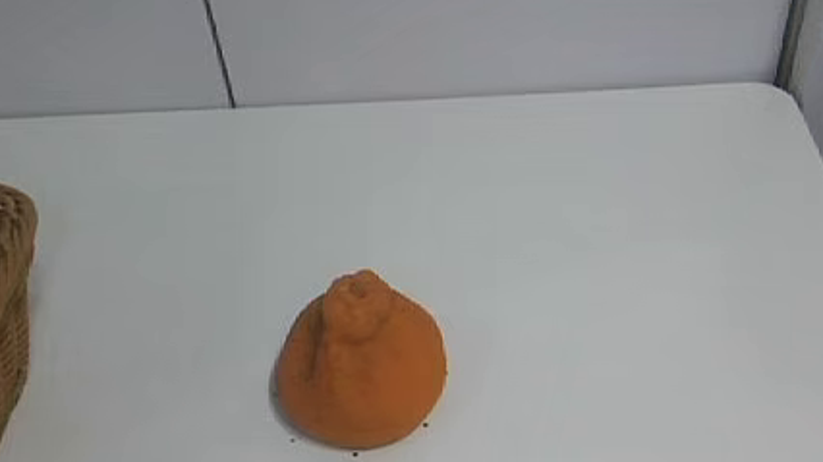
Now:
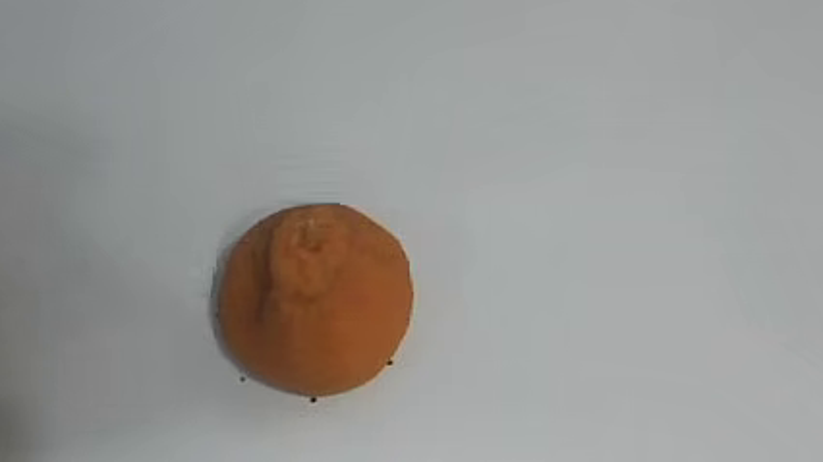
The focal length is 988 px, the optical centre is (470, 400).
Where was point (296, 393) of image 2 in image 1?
[340, 448]
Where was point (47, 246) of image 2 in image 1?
[134, 356]
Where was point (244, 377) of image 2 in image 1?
[294, 439]
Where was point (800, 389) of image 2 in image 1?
[813, 435]
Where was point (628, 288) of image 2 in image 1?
[643, 367]
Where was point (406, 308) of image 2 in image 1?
[439, 377]
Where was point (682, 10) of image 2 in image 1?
[675, 188]
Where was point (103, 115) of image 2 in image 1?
[192, 271]
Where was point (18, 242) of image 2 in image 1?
[110, 355]
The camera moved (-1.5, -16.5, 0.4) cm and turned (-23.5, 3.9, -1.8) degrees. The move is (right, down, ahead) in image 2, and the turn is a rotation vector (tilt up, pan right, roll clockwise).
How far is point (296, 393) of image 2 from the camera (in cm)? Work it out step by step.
Match in image 1: (340, 448)
Lens distortion: small
Corrected for the turn = (340, 448) rotated by (23.5, -3.9, 1.8) degrees = (264, 18)
Parallax in y = 18 − 393 = -375 px
Pixels from centre = 18 − 400 = -382 px
Depth = (focal length × move down − pixels from centre × move ahead) ÷ parallax = (988 × (-16.5) − (-382) × 0.4) ÷ (-375) = (-16302 − (-152.8)) ÷ (-375) = -16149.2 ÷ (-375) = 43.1 cm
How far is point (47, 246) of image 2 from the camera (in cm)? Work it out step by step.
Match in image 1: (134, 356)
Lens distortion: small
Corrected for the turn = (134, 356) rotated by (23.5, -3.9, 1.8) degrees = (21, -105)
Parallax in y = -105 − 246 = -351 px
Pixels from centre = -105 − 400 = -505 px
Depth = (focal length × move down − pixels from centre × move ahead) ÷ parallax = (988 × (-16.5) − (-505) × 0.4) ÷ (-351) = (-16302 − (-202)) ÷ (-351) = -16100 ÷ (-351) = 45.9 cm
